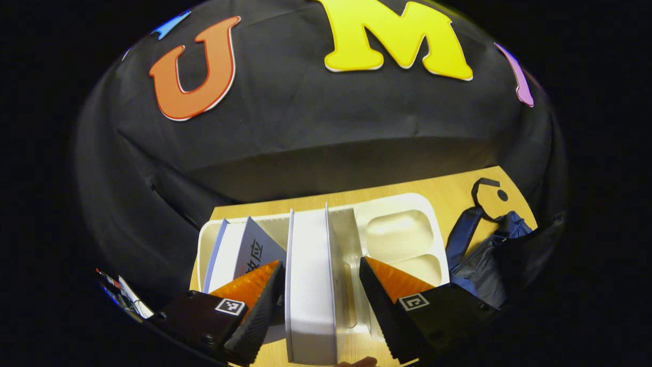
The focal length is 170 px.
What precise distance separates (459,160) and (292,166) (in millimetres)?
493

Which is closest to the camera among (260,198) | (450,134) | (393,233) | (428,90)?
(393,233)

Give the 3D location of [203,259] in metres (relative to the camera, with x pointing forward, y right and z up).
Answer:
(0.175, -0.180, -0.126)

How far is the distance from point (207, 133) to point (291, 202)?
12.07 inches

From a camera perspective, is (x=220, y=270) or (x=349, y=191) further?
(x=349, y=191)

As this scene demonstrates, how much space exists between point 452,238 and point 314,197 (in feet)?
1.234

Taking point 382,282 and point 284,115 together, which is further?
point 284,115

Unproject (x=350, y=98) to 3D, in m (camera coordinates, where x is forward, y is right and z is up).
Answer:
(0.280, 0.047, 0.183)

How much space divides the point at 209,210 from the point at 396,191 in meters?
0.653

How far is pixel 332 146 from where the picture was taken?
35.3 cm

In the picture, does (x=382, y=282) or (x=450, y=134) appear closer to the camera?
(x=382, y=282)

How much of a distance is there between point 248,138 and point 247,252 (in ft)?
0.980

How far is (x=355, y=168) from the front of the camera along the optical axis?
15.79 inches

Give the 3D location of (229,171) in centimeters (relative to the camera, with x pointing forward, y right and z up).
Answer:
(39.2, -25.3, 3.7)

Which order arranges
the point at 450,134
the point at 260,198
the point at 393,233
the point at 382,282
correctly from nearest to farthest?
the point at 382,282 → the point at 393,233 → the point at 450,134 → the point at 260,198

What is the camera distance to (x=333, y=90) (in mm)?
268

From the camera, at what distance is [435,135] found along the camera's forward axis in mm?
337

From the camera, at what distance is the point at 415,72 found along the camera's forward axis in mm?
227

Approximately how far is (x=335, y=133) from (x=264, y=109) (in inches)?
6.13

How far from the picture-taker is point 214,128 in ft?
1.011

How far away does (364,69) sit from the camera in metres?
0.233

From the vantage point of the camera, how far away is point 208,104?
26.2cm

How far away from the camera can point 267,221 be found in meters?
0.198
